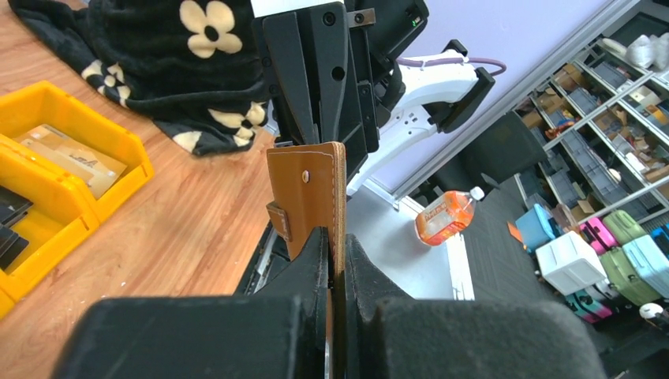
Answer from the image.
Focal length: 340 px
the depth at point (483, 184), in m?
2.40 m.
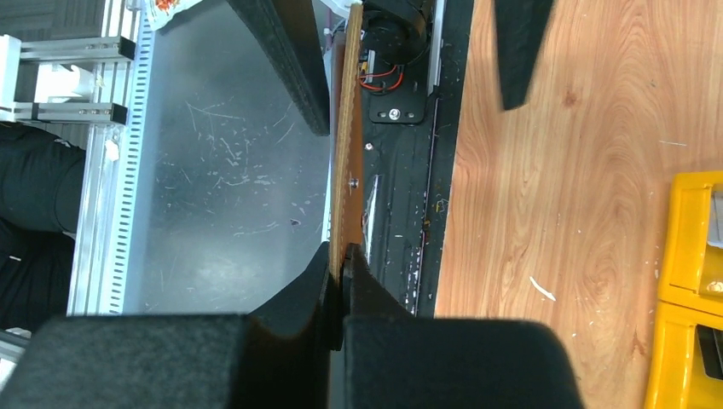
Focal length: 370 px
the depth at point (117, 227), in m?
0.60 m.
